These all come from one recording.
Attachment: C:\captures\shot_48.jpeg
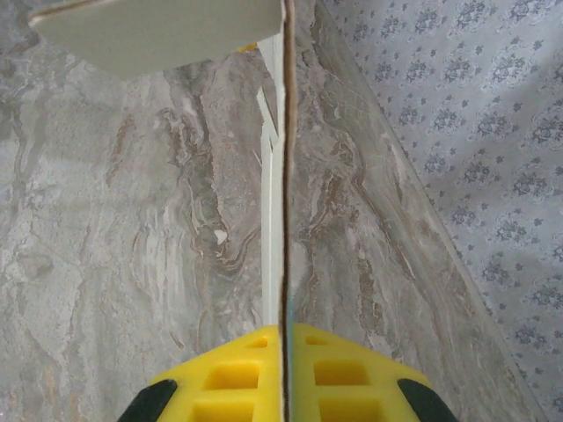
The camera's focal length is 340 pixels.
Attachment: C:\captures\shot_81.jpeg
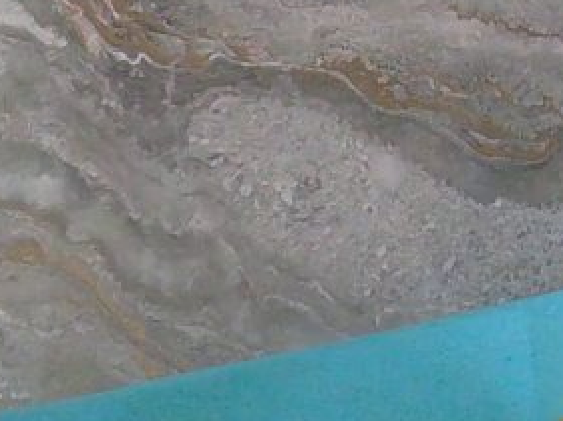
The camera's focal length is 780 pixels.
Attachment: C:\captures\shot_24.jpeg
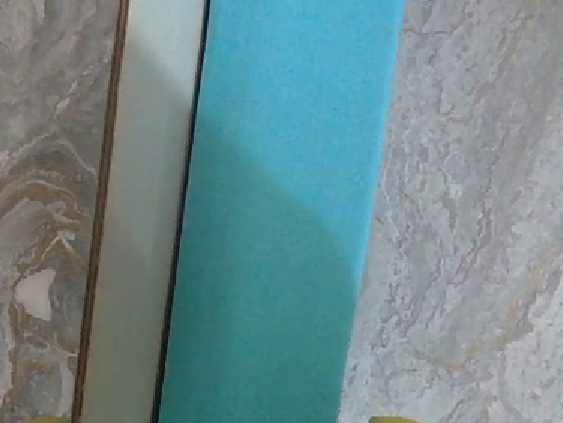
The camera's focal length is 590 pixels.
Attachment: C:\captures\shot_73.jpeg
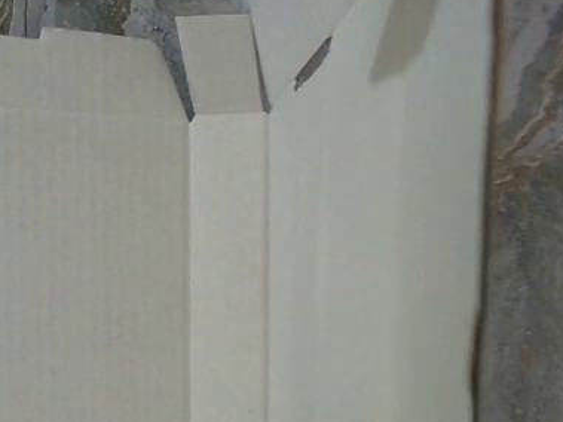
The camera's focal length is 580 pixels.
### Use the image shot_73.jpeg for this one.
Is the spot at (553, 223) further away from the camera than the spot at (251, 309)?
Yes

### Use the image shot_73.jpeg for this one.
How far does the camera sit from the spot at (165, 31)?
0.227m

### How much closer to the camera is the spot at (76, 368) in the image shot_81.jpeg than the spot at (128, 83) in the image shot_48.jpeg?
0.329m

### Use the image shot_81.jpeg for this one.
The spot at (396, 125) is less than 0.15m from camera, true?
No

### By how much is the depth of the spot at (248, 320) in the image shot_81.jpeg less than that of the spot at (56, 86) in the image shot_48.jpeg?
0.265m

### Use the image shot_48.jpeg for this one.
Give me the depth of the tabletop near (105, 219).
0.441m

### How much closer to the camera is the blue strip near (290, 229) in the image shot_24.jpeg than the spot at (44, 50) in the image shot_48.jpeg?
0.429m

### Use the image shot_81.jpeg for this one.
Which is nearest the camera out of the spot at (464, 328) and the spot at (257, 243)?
The spot at (464, 328)

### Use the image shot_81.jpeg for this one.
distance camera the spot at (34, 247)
0.212m

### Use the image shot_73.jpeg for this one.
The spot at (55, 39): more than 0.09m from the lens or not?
Yes

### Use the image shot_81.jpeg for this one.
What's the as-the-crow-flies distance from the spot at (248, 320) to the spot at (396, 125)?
0.083m

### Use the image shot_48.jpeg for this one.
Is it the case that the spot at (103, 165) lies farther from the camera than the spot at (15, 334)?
Yes

